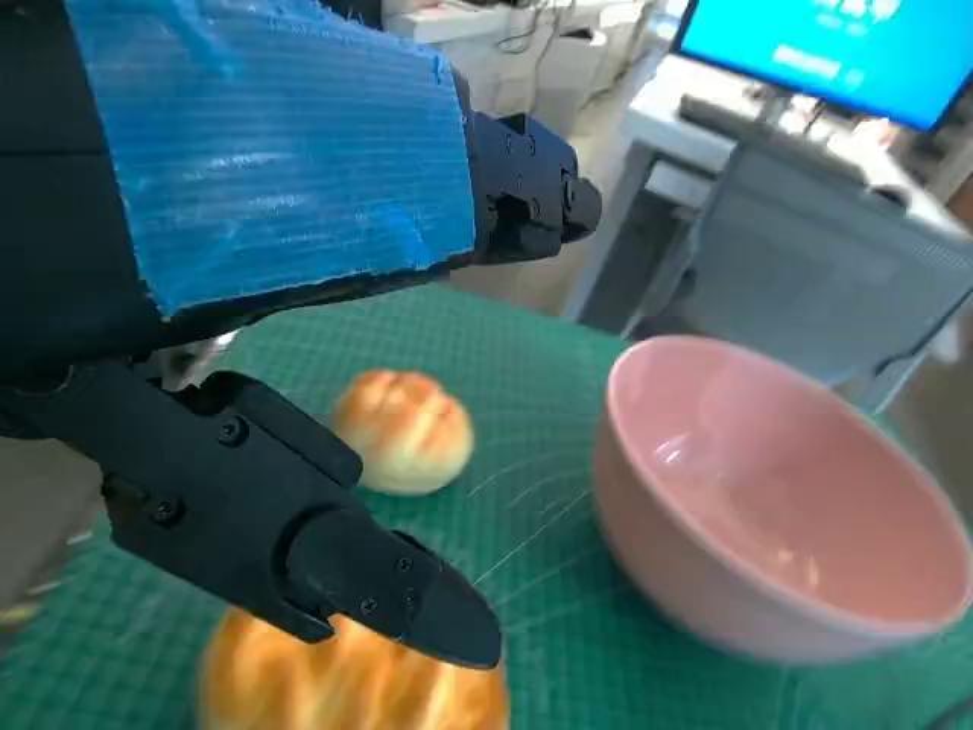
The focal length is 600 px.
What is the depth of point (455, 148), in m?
0.08
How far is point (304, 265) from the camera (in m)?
0.07
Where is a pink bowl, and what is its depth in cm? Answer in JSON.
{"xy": [783, 519], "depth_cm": 37.1}
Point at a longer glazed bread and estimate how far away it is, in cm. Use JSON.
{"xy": [353, 686], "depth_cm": 20.6}
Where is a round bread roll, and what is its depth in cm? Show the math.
Pixel: (403, 434)
Edges: (402, 371), (402, 495)
Size in pixels = 495 - 371 = 124 px
Actual size ~ 6.9 cm
Distance = focal length * actual size / size in pixels = 600 * 6.9 / 124 = 33.4 cm
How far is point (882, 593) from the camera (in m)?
0.30
